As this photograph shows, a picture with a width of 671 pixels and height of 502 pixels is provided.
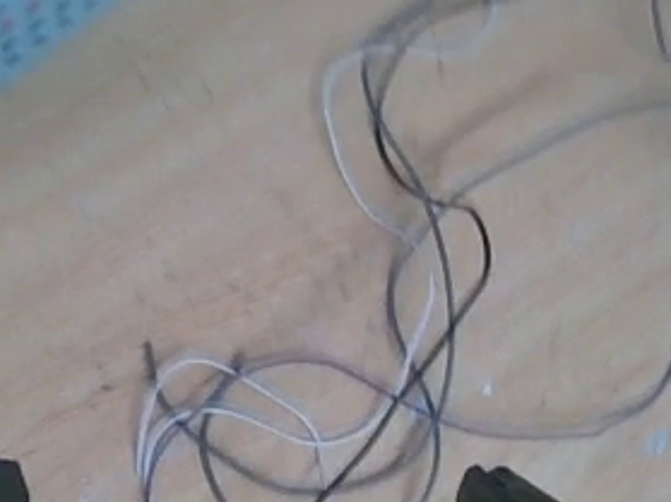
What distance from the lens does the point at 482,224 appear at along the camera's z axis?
0.471 metres

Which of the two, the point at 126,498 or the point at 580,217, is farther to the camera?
the point at 580,217

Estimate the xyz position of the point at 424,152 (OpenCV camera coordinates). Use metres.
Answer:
(0.042, -0.047, 0.477)

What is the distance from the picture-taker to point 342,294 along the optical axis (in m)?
0.446

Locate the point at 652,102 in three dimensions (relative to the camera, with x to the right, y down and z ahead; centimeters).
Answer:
(16.0, -7.4, 51.1)

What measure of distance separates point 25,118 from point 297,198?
133 mm

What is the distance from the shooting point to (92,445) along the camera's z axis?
0.401 metres

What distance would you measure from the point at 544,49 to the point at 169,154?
0.200 metres

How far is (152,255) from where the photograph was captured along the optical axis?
0.433 metres

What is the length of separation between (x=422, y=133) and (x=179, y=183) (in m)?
0.122

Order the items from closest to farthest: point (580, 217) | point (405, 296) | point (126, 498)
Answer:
1. point (126, 498)
2. point (405, 296)
3. point (580, 217)

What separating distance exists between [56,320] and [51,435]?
5.2cm

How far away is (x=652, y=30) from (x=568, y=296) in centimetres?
15.4

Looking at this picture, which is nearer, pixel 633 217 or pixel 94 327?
pixel 94 327

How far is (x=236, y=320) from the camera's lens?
0.432 metres

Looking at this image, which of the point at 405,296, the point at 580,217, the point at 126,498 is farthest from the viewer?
the point at 580,217

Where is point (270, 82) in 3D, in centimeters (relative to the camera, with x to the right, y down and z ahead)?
(-3.3, -8.0, 47.1)

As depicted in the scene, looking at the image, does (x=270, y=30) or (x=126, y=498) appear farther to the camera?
(x=270, y=30)

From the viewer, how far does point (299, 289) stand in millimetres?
443

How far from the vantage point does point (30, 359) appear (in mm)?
406

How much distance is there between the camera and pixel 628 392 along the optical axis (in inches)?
18.14

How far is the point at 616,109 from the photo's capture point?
1.660ft

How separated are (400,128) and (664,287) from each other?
5.95 inches
